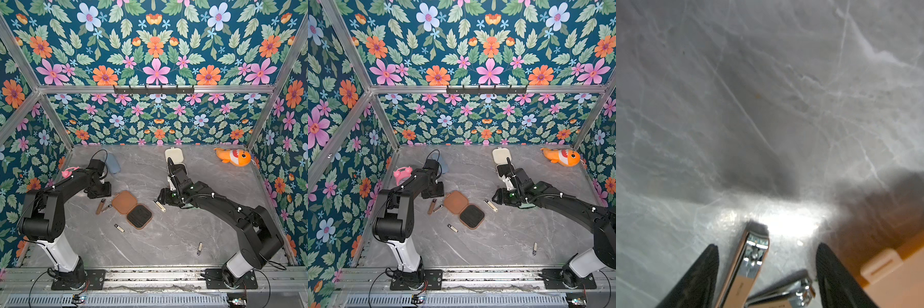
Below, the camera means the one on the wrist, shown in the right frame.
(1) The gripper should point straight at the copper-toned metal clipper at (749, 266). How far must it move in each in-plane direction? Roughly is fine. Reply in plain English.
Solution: Translate 2 cm to the left and 3 cm down.
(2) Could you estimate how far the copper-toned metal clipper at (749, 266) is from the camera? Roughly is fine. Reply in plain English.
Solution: Roughly 12 cm from the viewpoint.
